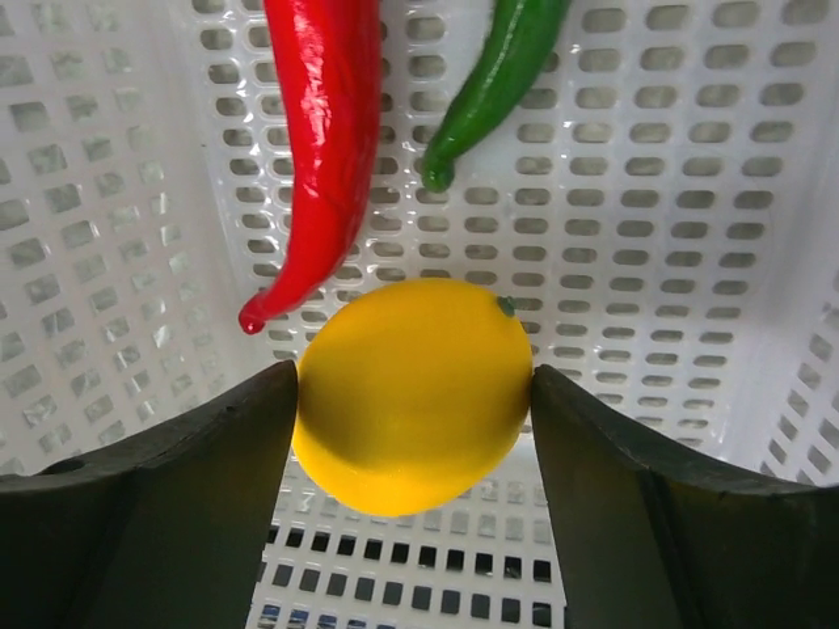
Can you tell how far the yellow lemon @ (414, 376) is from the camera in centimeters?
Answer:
Approximately 12.9cm.
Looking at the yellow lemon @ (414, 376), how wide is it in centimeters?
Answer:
Approximately 6.2cm.
